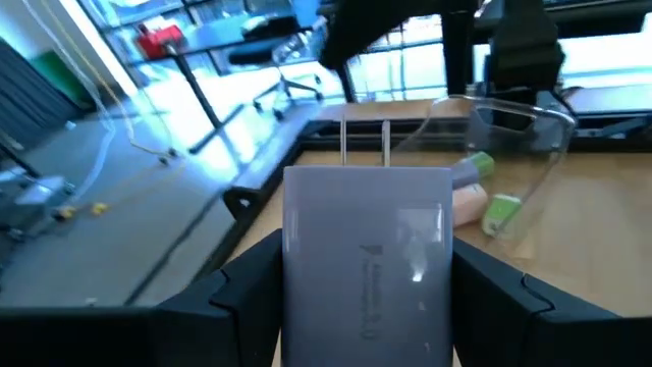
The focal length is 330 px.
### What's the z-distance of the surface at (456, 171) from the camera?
Roughly 414 mm.

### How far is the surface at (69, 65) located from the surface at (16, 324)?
Roughly 5642 mm.

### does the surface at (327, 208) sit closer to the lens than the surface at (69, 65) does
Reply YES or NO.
YES.

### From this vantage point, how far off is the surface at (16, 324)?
Roughly 35 mm.

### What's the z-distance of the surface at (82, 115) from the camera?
Roughly 4534 mm.

